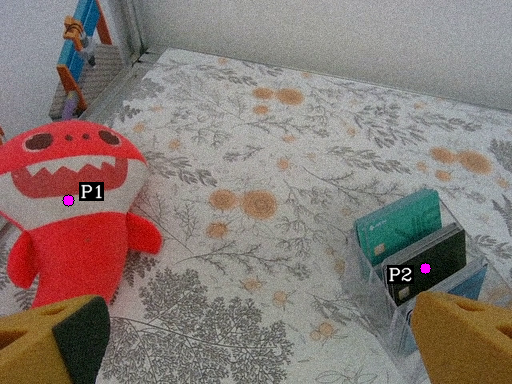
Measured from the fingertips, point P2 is 0.217 m away.
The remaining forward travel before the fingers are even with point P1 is 0.151 m.
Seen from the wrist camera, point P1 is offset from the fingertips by 0.151 m to the left.
